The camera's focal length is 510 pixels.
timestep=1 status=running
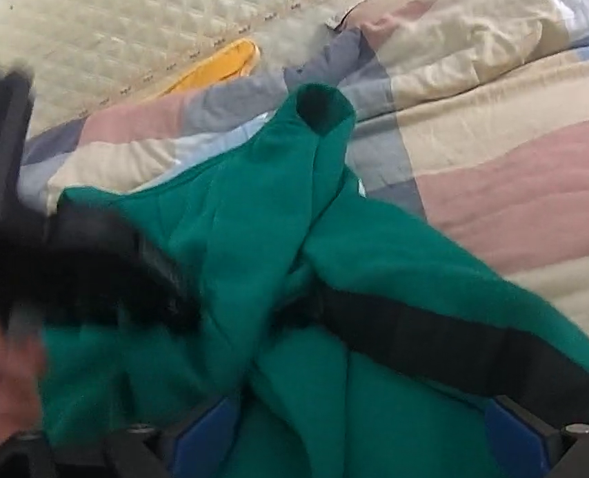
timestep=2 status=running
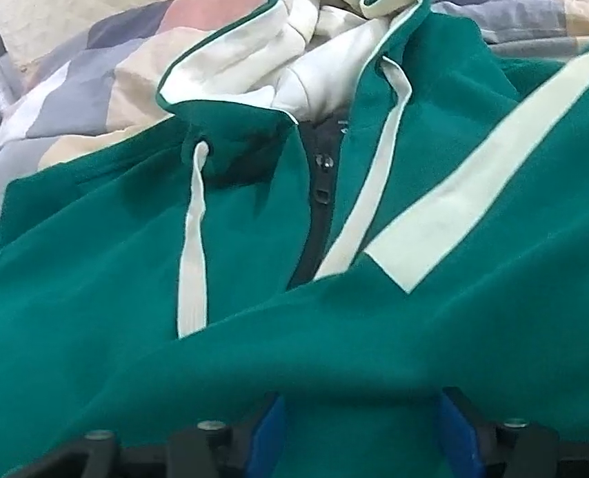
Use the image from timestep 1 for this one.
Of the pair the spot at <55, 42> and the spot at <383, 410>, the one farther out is the spot at <55, 42>.
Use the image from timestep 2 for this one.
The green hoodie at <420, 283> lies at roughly 18.3 cm from the camera.
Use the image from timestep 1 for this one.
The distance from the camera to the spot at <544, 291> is 26.5 cm.
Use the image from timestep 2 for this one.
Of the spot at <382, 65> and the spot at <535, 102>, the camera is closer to the spot at <535, 102>.
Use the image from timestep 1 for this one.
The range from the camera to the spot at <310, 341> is 27.1 cm.
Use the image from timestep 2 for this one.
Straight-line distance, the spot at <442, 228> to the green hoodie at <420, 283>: 2.8 cm.
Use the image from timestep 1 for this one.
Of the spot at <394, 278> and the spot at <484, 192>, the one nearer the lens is the spot at <394, 278>.
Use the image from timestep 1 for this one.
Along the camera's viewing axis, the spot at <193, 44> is 100.0 cm out.
